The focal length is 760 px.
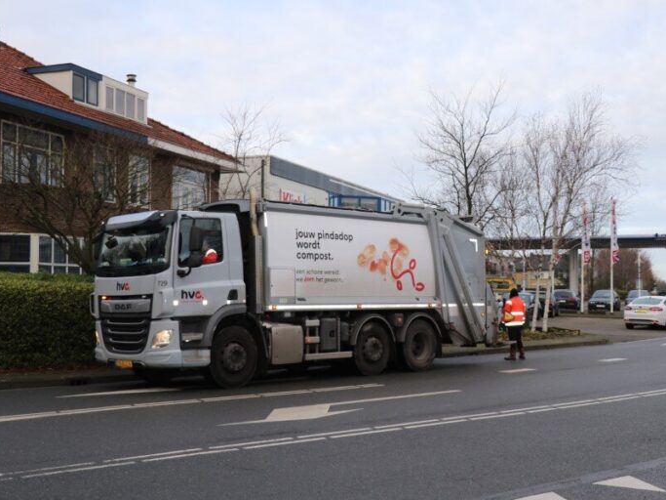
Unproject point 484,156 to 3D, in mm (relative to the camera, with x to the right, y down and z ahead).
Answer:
(4951, -3050, 24813)

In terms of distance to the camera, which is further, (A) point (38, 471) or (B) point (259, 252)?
(B) point (259, 252)

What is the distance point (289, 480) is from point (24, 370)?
8.73 m

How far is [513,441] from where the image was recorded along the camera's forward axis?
306 inches

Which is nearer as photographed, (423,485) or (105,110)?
(423,485)

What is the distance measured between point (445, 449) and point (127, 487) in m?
3.06

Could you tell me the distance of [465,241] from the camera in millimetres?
16223

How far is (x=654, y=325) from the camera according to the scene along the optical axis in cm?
3318

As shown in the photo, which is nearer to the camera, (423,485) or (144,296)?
(423,485)

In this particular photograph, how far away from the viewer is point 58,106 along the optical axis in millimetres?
20996

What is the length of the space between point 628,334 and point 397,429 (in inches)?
926

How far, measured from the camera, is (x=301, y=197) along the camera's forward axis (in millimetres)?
41862

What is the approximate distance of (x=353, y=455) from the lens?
707 centimetres

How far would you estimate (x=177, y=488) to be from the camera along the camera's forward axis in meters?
5.86

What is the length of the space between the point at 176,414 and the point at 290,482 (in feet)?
12.0

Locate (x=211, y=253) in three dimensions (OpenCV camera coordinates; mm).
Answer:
(-1910, 54, 11917)

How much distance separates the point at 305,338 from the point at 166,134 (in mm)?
15788

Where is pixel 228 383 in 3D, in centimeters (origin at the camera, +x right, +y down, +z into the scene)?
(-164, 209, 1193)

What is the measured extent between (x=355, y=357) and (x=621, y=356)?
816 cm

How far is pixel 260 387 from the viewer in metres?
12.3

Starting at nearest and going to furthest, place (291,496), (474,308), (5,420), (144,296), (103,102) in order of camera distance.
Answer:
(291,496) → (5,420) → (144,296) → (474,308) → (103,102)

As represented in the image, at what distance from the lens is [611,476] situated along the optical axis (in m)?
6.43

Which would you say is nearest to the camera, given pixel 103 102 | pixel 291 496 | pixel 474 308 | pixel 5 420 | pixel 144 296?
pixel 291 496
